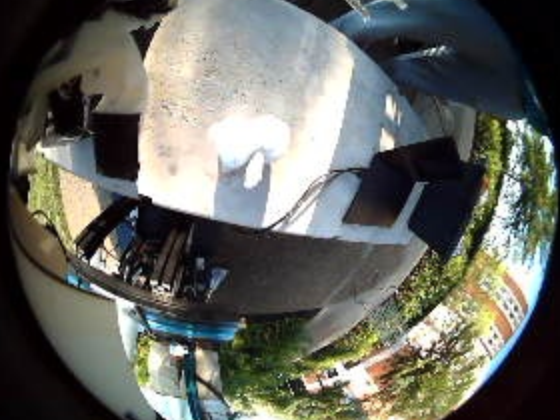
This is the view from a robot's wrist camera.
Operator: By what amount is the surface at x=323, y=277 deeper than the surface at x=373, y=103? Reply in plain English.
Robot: Along the optical axis, the surface at x=323, y=277 is offset behind the surface at x=373, y=103 by 1242 millimeters.
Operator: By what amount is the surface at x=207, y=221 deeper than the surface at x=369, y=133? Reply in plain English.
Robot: Along the optical axis, the surface at x=207, y=221 is offset behind the surface at x=369, y=133 by 201 millimeters.
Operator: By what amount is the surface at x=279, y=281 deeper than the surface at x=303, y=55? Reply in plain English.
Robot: Along the optical axis, the surface at x=279, y=281 is offset behind the surface at x=303, y=55 by 1166 millimeters.
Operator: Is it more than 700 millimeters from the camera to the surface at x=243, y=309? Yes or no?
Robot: Yes
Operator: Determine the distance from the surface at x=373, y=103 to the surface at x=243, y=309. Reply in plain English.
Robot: The Euclidean distance from the surface at x=373, y=103 to the surface at x=243, y=309 measures 1976 millimeters.
